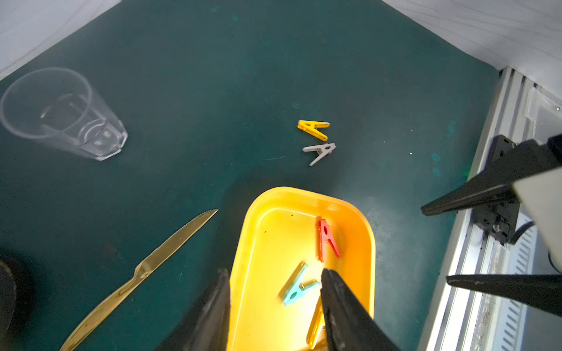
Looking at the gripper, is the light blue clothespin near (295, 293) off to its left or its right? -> Right.
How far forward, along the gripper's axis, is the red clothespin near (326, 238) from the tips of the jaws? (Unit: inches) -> 6.1 in.
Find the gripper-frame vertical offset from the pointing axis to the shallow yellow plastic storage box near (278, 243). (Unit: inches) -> 5.0 in down.
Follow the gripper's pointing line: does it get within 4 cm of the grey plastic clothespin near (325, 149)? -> No.
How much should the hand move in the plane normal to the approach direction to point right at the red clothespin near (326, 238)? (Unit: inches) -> 2.8 in to the right, then 4.9 in down.
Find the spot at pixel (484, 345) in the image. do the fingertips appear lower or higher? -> Higher.
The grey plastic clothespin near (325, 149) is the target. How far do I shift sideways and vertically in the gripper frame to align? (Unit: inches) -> 3.1 in to the right, then 1.1 in down.
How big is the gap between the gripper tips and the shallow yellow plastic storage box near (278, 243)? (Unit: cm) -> 19.5 cm.
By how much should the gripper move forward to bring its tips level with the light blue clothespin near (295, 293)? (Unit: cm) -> 10.8 cm.
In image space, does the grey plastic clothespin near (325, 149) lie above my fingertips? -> Yes.
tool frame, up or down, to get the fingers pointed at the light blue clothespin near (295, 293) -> Down.
